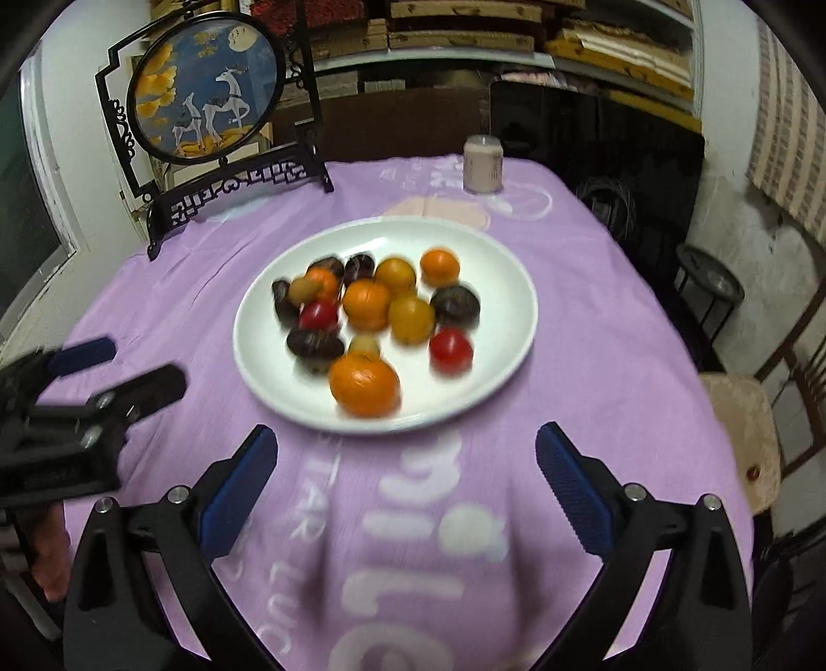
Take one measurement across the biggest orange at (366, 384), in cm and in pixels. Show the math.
Physical size ≈ 4.0 cm
Endpoints: (339, 405), (391, 367)
Size in pixels = √((391 - 339)² + (405 - 367)²) = 64 px
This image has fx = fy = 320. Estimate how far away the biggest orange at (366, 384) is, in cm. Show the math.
Distance = focal length · physical size / size in pixels = 320 · 4.0 / 64 = 20.0 cm
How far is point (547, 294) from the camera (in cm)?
28.3
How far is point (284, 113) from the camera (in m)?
0.968
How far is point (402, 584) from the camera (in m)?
0.138
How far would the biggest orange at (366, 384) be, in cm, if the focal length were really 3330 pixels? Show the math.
Distance = focal length · physical size / size in pixels = 3330 · 4.0 / 64 = 208.1 cm
